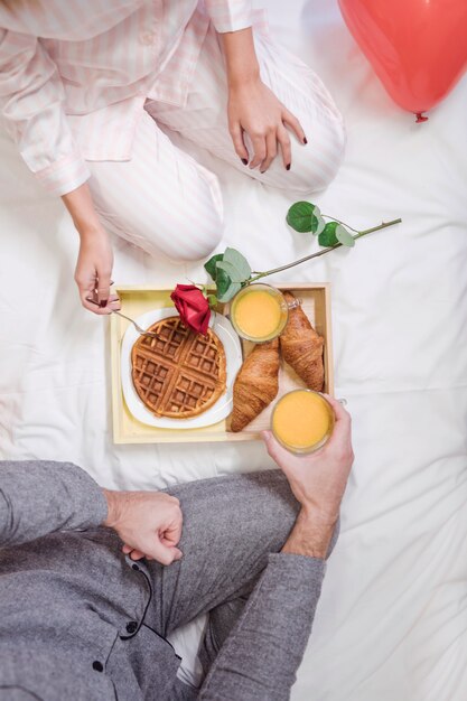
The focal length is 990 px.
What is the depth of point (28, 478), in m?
1.524
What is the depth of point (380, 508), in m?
1.783
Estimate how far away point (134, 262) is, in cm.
183.9
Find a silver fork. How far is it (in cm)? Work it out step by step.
Location: (136, 325)
Edges: (112, 309), (158, 337)
Size in pixels = sqrt((158 - 112)^2 + (337 - 309)^2) = 54 px
Actual size: about 9.5 cm
Depth = focal length * actual size / size in pixels = 990 * 9.5 / 54 = 174.2 cm
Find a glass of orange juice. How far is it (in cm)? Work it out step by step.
Location: (259, 312)
Edges: (232, 323), (298, 300)
Size in pixels = sqrt((298 - 232)^2 + (323 - 300)^2) = 70 px
Actual size: about 12.2 cm
Depth = focal length * actual size / size in pixels = 990 * 12.2 / 70 = 172.5 cm
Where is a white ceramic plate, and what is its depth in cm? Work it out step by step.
Location: (215, 408)
Edges: (122, 386), (242, 360)
Size in pixels = sqrt((242 - 122)^2 + (386 - 360)^2) = 123 px
Actual size: about 21.9 cm
Depth = focal length * actual size / size in pixels = 990 * 21.9 / 123 = 176.3 cm
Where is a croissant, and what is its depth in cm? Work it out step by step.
Location: (302, 347)
Edges: (286, 292), (316, 391)
Size in pixels = sqrt((316 - 286)^2 + (391 - 292)^2) = 103 px
Actual size: about 18.0 cm
Depth = focal length * actual size / size in pixels = 990 * 18.0 / 103 = 173.0 cm
